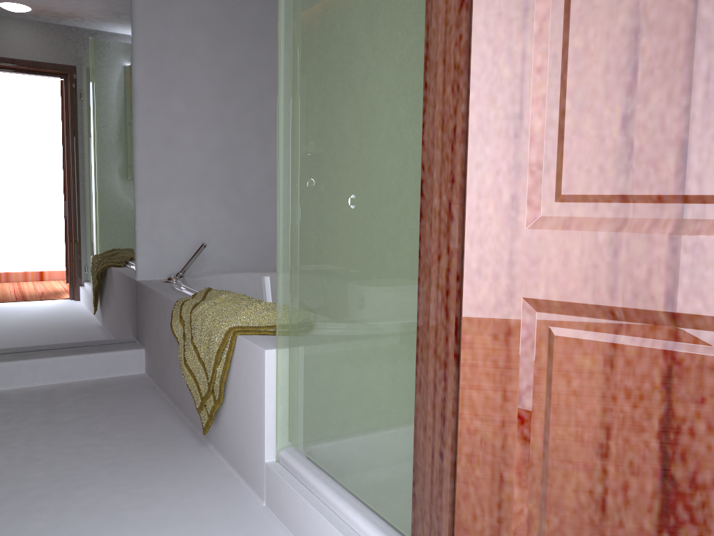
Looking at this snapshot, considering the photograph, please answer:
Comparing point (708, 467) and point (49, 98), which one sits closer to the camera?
point (708, 467)

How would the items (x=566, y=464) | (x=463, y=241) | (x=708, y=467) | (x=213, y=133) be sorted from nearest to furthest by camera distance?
(x=708, y=467) < (x=566, y=464) < (x=463, y=241) < (x=213, y=133)

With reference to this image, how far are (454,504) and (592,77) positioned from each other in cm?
63

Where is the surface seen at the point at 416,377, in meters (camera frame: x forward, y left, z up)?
(1.04, -0.10, -0.19)

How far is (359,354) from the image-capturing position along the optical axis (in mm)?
1398

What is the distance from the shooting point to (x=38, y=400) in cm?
266

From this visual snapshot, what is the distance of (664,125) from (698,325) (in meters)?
0.23

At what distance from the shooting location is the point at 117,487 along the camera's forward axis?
1864 mm

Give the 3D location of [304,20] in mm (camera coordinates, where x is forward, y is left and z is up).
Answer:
(1580, 135, 632)

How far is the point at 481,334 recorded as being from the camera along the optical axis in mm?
843

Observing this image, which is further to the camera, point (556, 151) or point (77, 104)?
point (77, 104)

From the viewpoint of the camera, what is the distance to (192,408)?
94.1 inches

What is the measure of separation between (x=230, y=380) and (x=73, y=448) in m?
0.66

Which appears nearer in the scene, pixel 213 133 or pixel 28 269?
pixel 28 269

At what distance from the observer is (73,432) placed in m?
2.31

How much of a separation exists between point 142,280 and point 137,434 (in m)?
1.13

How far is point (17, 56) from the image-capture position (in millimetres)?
2859

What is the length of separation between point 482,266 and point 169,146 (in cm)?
277

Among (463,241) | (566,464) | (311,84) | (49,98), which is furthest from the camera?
(49,98)

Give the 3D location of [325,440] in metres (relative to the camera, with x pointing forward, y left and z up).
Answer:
(1.56, 0.08, -0.43)

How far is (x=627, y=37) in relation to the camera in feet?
2.36

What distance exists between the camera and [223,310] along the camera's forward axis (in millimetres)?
2137

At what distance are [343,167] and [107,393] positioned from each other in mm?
1914
